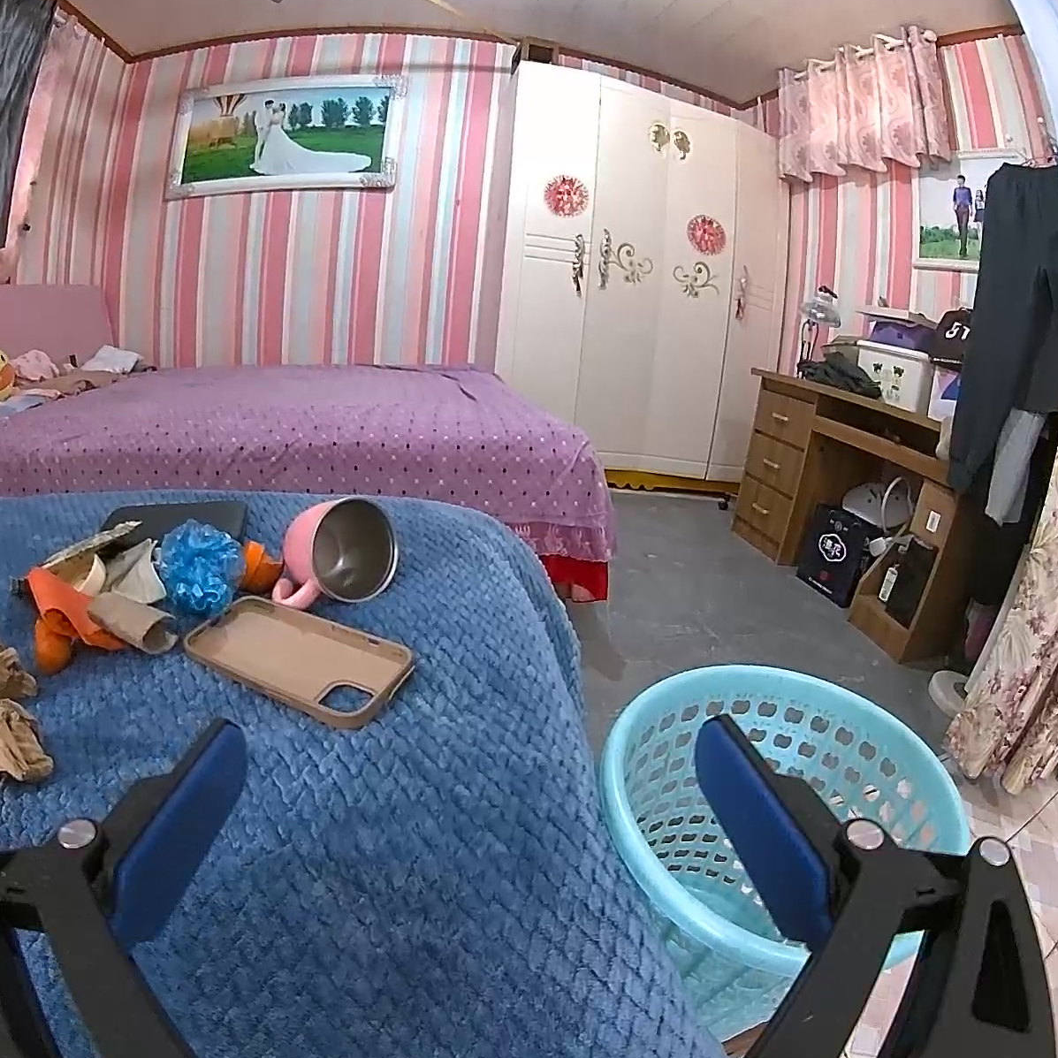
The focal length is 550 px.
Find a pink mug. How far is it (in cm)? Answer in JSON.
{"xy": [341, 544], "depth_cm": 43.7}
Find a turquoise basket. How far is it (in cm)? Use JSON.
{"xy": [818, 731], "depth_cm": 34.1}
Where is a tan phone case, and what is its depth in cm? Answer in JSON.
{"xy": [292, 656], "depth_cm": 33.7}
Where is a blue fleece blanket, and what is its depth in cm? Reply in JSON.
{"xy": [410, 931], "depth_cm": 18.0}
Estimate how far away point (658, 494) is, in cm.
267.2
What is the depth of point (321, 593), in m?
0.392
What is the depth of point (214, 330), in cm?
266.6
